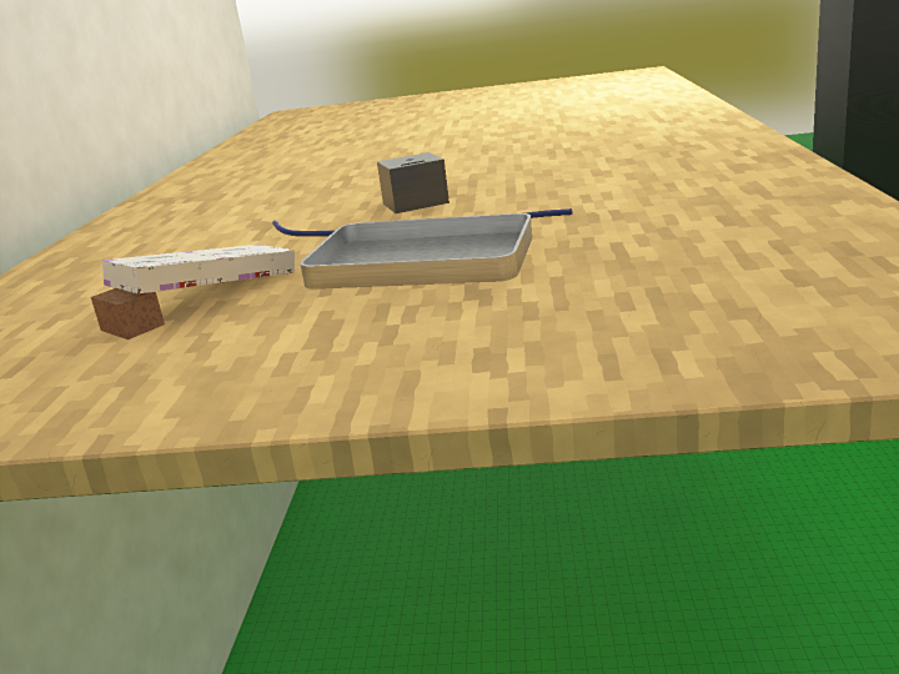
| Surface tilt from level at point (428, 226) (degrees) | 89 |
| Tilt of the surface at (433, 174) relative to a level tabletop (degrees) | 90 |
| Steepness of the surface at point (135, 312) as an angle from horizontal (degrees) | 90 |
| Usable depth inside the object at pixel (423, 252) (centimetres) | 1.9 |
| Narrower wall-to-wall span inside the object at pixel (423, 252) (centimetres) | 13.5 |
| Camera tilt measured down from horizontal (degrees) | 23 |
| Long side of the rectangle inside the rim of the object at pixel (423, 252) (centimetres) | 19.9 |
